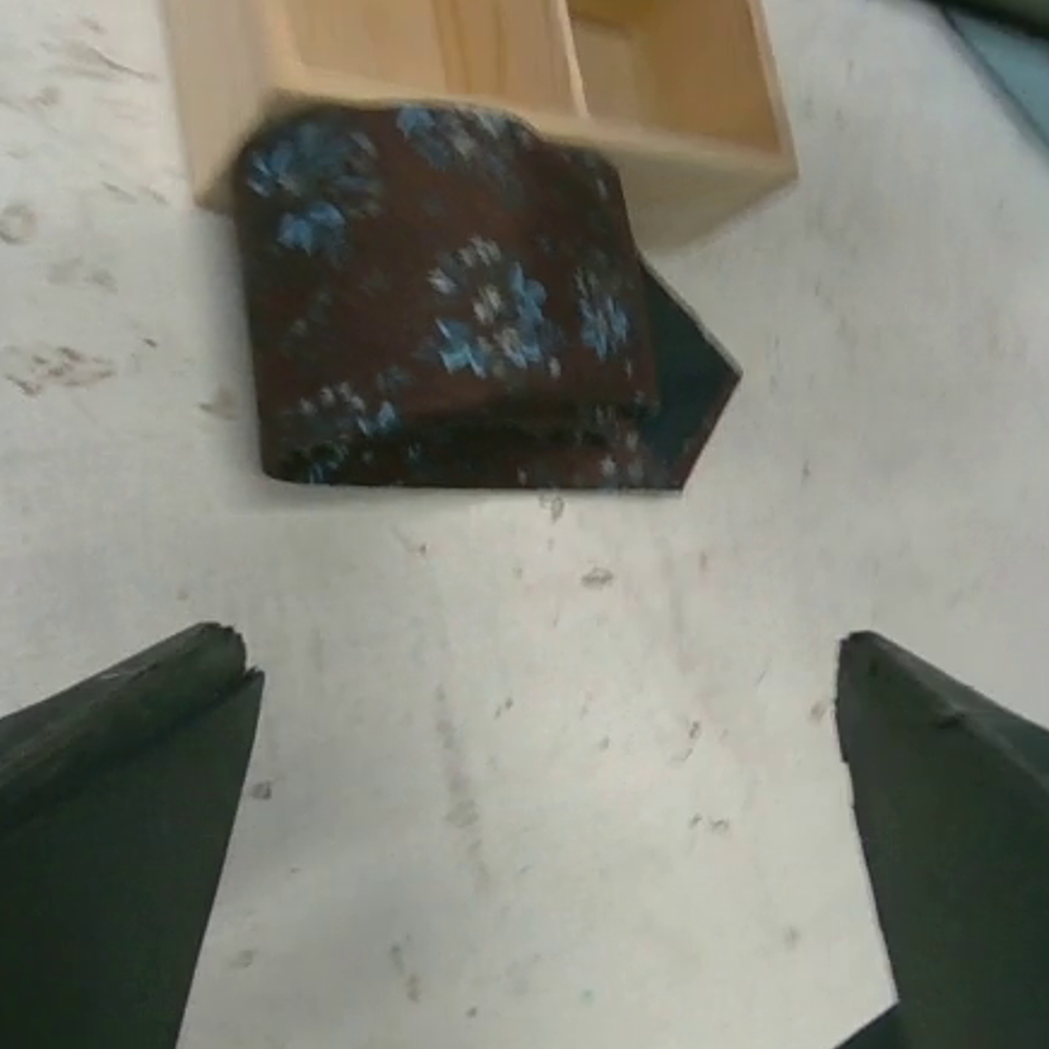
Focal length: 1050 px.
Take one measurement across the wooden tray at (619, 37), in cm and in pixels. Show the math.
Physical span ~ 16.5 cm
Edges: (176, 92), (778, 92)
Apparent span = 778 - 176 = 602 px
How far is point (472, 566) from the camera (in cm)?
27.3
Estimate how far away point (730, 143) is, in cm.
31.2
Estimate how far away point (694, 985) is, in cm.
28.9
